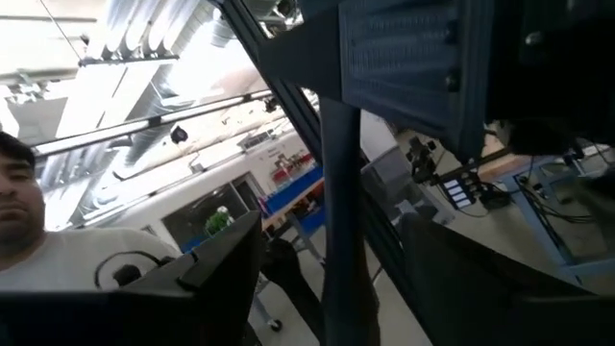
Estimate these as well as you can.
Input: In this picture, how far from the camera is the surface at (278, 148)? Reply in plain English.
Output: Around 521 cm.
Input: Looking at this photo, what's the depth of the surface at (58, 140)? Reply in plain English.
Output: I'd estimate 210 cm.
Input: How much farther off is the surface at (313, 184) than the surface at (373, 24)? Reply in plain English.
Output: By about 442 cm.
